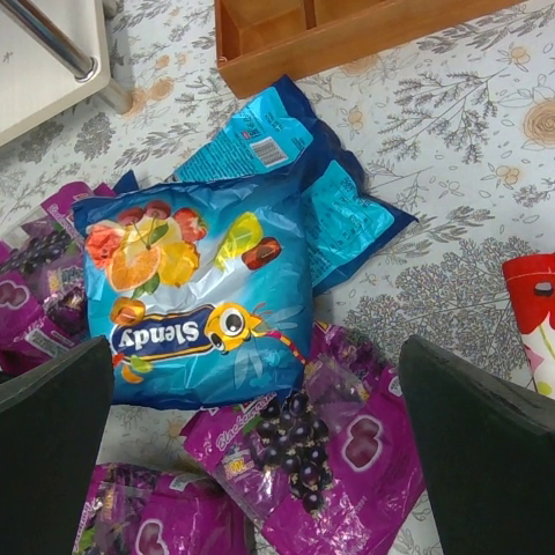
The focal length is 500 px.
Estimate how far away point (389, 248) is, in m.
0.40
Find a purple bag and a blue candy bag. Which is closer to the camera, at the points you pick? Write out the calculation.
Purple bag: at (309, 457), depth ≈ 31.9 cm
Blue candy bag: at (200, 305), depth ≈ 35.3 cm
Depths: 31.9 < 35.3
Closer to the camera: purple bag
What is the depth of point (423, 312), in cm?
37.8
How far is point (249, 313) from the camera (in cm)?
33.9
